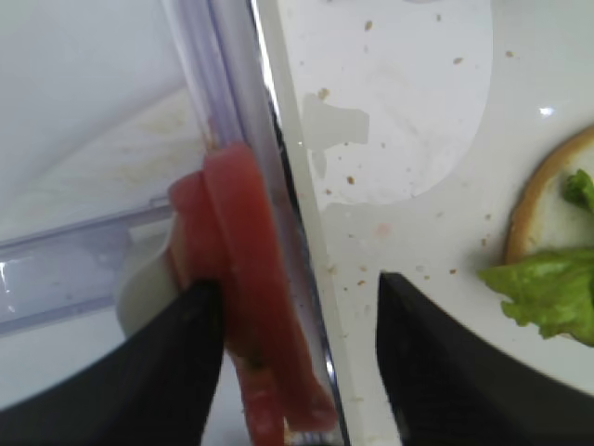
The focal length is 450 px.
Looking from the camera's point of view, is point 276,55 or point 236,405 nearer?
point 276,55

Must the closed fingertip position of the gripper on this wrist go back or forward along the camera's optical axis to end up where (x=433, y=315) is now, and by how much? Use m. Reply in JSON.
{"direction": "back", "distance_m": 0.028}

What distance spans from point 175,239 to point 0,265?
0.090m

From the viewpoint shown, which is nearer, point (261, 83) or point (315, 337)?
point (261, 83)

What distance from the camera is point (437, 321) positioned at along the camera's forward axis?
91mm

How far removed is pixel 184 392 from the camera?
8.6 cm

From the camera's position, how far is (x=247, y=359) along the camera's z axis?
0.379 ft

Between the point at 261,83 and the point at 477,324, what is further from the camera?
the point at 477,324

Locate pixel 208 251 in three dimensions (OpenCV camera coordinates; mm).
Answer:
(-21, 12, 107)

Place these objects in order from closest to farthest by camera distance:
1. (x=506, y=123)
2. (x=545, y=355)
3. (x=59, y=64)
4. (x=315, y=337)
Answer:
1. (x=59, y=64)
2. (x=506, y=123)
3. (x=315, y=337)
4. (x=545, y=355)

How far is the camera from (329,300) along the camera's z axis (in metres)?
0.183

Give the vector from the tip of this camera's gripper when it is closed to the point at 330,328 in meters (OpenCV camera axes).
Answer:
(0.013, 0.024, 0.067)

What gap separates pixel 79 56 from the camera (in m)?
0.139

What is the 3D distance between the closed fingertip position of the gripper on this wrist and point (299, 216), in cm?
5.2

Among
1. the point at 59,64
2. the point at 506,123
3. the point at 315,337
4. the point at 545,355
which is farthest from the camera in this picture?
the point at 545,355

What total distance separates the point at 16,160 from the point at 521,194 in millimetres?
180

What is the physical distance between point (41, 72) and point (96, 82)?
1.6 cm

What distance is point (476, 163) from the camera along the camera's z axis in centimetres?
17.0

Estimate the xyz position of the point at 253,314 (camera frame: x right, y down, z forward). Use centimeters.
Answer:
(-1.0, 2.7, 10.8)

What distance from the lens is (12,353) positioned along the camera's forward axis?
17.4cm

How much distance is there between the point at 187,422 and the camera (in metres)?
0.088

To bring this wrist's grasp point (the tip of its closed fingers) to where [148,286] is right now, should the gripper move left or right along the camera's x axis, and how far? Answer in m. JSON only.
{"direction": "left", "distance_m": 0.038}

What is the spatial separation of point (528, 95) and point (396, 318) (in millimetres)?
107

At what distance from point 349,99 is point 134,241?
8.7cm

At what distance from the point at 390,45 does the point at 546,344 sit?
155 mm

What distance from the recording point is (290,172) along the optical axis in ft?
0.528

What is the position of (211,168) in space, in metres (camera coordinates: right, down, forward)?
(-0.020, -0.008, 0.104)
